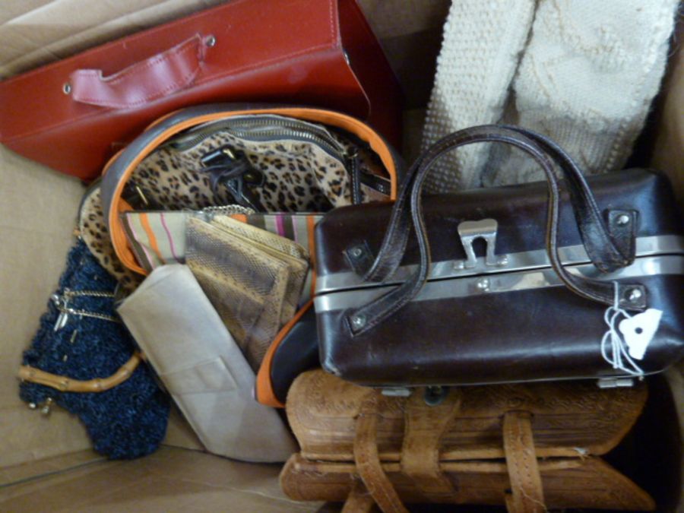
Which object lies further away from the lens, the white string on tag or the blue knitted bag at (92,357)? the blue knitted bag
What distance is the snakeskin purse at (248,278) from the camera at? 74.2 centimetres
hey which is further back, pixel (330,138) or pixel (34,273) pixel (34,273)
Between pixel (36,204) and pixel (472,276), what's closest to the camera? pixel (472,276)
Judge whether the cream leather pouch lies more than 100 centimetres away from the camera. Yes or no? no
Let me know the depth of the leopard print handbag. 76.3 centimetres
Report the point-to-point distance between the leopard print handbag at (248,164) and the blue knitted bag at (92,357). 25.2 centimetres
